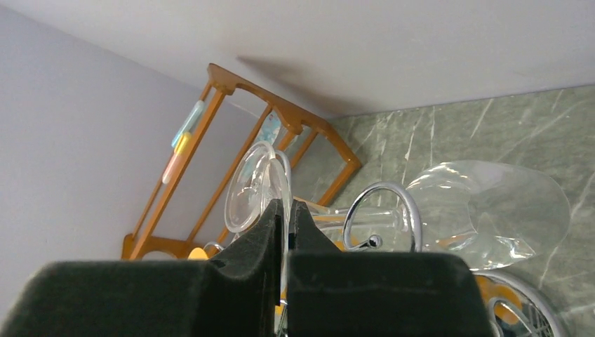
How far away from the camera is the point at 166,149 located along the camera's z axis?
0.79 meters

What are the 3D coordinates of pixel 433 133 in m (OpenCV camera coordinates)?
(0.216, -0.055, 0.503)

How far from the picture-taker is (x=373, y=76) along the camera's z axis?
1.636 feet

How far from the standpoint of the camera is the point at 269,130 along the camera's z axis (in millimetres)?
619

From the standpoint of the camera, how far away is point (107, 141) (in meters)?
0.71

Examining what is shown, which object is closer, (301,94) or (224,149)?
(301,94)

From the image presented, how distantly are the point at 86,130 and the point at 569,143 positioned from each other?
2.876 feet

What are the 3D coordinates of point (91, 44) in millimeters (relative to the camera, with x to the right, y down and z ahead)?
(-484, -280, 689)

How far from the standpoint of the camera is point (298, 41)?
0.46 meters

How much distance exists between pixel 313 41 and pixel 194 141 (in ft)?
0.88

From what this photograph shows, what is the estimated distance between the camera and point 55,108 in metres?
0.66

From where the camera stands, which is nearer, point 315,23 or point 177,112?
point 315,23

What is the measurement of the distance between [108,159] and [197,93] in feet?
0.91

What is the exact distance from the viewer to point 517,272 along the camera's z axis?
0.36 m

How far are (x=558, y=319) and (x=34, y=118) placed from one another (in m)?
0.94

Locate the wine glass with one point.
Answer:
(491, 203)

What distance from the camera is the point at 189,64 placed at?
0.67 metres

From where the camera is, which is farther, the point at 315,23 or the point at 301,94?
the point at 301,94
